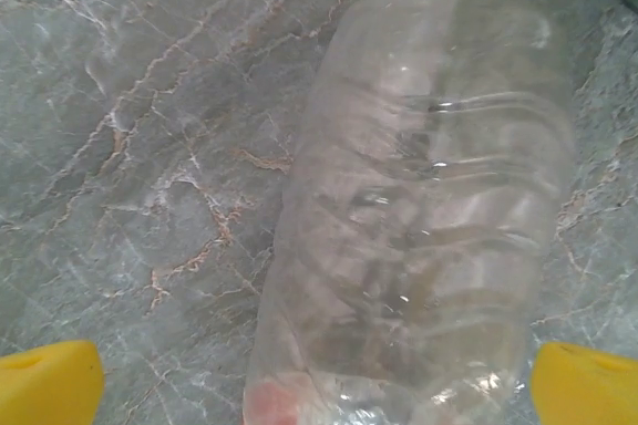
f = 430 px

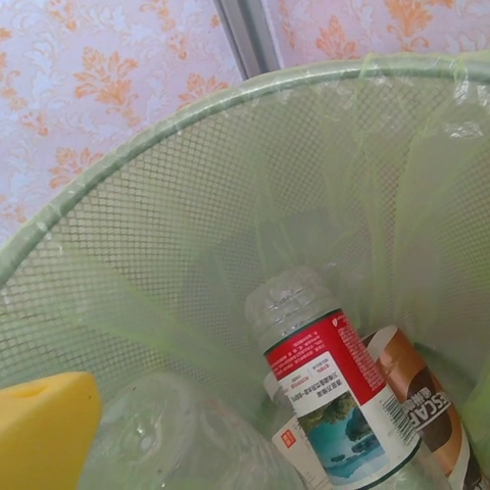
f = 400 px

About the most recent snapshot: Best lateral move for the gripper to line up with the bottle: right.
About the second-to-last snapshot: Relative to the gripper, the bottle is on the right.
